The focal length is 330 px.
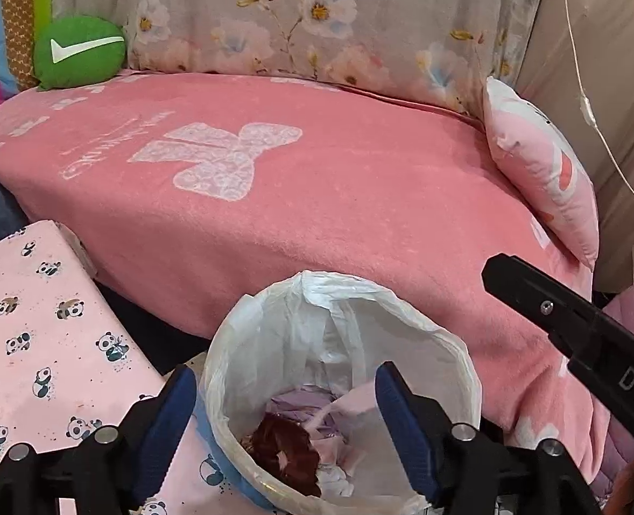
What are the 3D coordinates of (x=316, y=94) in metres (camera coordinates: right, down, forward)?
(0.005, -0.410, 0.766)

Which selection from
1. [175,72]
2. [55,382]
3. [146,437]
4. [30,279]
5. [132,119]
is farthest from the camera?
[175,72]

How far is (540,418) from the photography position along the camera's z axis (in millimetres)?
336

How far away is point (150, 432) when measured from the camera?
74 mm

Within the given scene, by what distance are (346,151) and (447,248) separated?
248 mm

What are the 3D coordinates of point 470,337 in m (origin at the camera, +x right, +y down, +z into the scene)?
(0.183, 0.090, 0.353)

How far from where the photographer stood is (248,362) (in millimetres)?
312

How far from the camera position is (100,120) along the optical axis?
1.814 feet

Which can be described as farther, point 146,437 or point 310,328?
point 310,328

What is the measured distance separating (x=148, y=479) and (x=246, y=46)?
102.4 centimetres

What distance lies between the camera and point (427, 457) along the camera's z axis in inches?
2.83

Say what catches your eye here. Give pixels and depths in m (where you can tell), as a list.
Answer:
- panda-print cloth (63,306): 0.279 m
- dark red fuzzy scrap (288,454)
- lined trash bin (387,506): 0.174 m

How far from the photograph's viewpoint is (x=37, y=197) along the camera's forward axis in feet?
1.377

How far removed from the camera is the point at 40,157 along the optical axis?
1.397ft

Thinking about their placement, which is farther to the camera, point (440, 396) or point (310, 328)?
point (310, 328)

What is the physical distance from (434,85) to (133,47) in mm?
966

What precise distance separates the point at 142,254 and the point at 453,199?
465mm

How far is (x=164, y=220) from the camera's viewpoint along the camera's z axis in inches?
14.77
